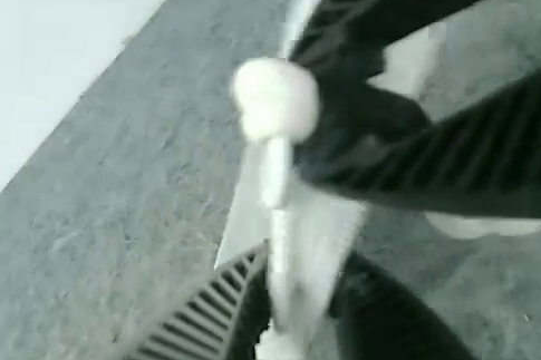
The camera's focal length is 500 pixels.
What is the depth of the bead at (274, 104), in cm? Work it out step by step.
Real span ≈ 1.3 cm
Edge pixels: (274, 136), (276, 58)
Span in pixels = √((276 - 274)² + (136 - 58)²) = 78 px
Distance from the camera = focal length · real span / span in pixels = 500 · 1.3 / 78 = 8.3 cm
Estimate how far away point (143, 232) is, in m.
0.335
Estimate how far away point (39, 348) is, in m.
0.333
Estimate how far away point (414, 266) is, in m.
0.241
